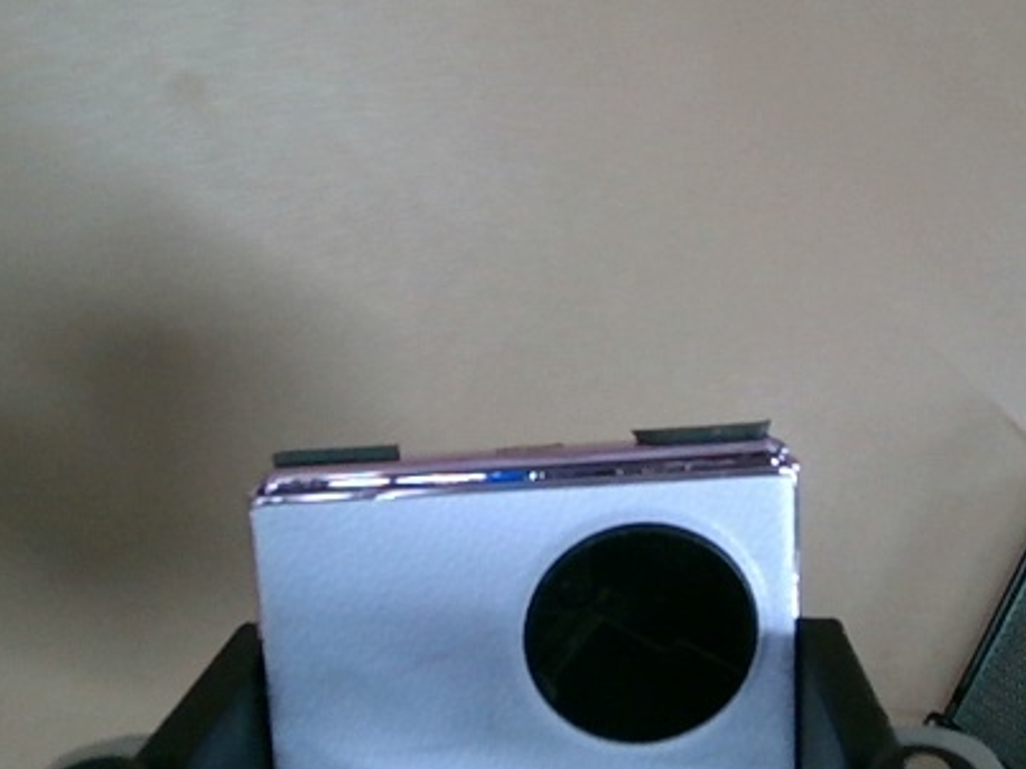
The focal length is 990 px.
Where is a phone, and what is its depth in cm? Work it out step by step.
Location: (533, 642)
Endpoints: (269, 662), (793, 649)
Apparent size = √((793 - 269)² + (662 - 649)²) = 524 px
Actual size ≈ 7.0 cm
Distance from the camera = focal length × actual size / apparent size = 990 × 7.0 / 524 = 13.2 cm
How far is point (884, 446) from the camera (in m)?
0.391
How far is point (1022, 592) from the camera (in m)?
0.460
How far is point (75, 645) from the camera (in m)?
0.235
